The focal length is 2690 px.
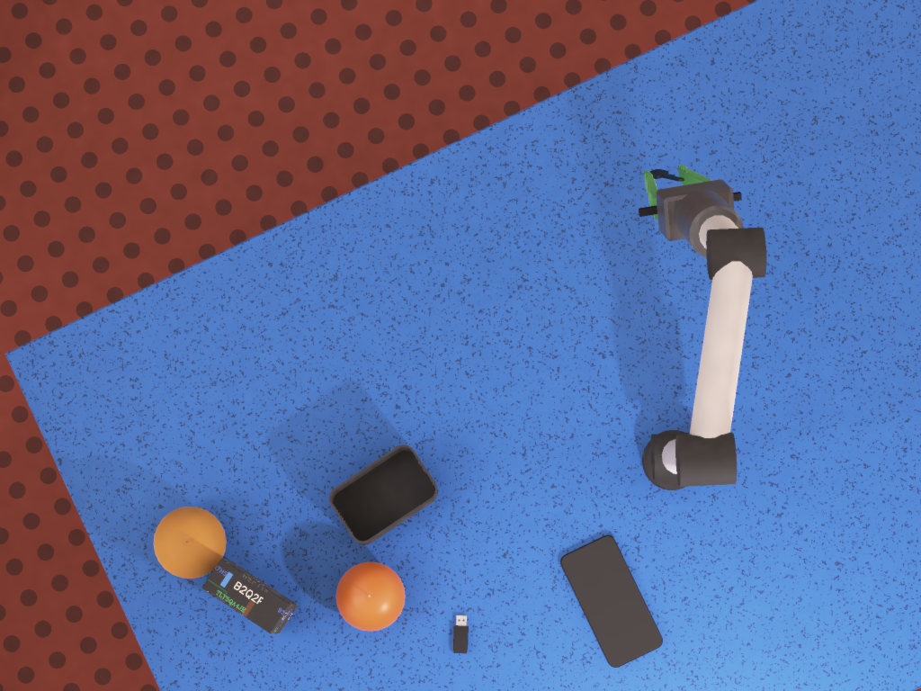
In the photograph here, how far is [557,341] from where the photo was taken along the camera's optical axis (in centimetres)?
314.4

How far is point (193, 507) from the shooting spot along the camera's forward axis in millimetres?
3079

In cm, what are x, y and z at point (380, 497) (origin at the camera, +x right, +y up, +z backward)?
(-9.3, -17.6, -312.1)

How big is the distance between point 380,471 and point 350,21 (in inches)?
47.43

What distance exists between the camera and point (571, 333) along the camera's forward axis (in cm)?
314.5

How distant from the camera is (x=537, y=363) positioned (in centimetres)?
314.1

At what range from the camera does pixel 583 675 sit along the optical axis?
3.104 metres

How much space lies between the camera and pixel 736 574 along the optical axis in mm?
3116

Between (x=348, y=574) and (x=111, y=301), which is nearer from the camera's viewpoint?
(x=348, y=574)

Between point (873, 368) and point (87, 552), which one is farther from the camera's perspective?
point (87, 552)

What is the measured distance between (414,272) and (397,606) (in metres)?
0.394

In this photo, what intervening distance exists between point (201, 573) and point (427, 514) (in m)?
0.270

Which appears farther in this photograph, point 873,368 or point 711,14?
point 711,14

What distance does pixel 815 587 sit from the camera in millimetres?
3115

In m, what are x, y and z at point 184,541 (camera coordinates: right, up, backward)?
(-0.310, -0.220, -3.033)

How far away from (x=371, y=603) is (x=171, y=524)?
0.244 m

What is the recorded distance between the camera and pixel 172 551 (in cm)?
304.6
